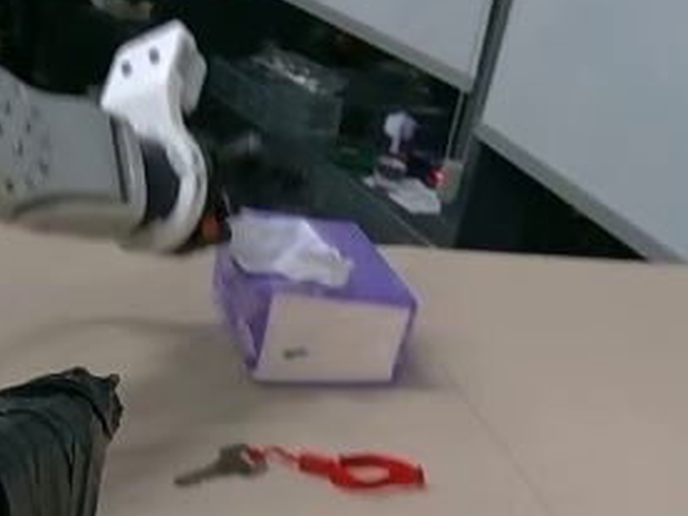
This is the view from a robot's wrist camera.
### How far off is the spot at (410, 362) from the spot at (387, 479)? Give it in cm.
13.7 cm

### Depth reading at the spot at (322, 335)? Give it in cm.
57.3 cm

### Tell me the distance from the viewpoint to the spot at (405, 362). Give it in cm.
62.5 cm

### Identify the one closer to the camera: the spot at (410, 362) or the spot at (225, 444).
the spot at (225, 444)

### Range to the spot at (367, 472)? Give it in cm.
50.6 cm

